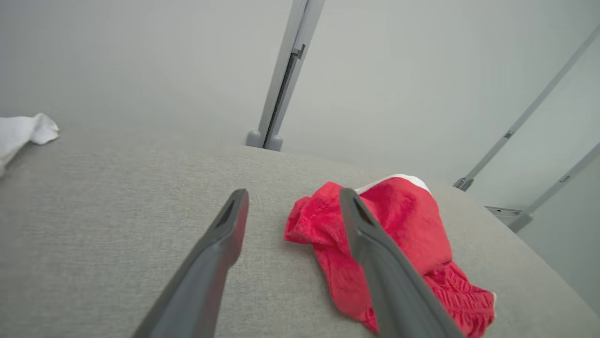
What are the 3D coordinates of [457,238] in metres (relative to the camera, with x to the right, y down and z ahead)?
(0.247, 0.092, 0.355)

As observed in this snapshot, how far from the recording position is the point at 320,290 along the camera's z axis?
19.7 cm

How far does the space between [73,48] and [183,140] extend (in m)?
0.441

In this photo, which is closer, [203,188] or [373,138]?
[203,188]

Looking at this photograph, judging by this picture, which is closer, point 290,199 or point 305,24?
point 290,199

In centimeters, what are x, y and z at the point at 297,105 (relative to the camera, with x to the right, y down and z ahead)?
(-0.5, -21.9, 68.3)

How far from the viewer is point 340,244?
0.619 feet

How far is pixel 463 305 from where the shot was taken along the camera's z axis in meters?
0.188

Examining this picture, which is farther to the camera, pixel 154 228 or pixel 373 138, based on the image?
pixel 373 138

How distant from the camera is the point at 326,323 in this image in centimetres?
17.8

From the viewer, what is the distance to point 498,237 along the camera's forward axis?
427 mm

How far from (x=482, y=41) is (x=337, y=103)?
0.481m

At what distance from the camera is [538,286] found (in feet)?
1.147

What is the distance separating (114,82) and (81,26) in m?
0.120

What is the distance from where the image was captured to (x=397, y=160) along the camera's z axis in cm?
92.9

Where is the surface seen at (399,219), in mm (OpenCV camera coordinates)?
(88, 35, 203)

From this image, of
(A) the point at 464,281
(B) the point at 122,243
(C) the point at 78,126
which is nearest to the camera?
(B) the point at 122,243

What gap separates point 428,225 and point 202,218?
199 millimetres

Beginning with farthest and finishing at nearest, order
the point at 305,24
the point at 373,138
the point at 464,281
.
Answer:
the point at 373,138, the point at 305,24, the point at 464,281

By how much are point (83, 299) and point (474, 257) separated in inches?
17.31

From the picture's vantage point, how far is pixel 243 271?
18.6cm

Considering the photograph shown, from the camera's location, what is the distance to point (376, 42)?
0.612m

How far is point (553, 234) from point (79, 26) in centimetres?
163.1
